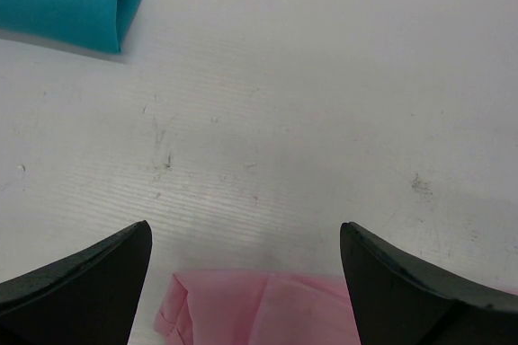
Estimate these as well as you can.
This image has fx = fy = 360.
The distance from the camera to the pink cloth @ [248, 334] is 9.6 inches.
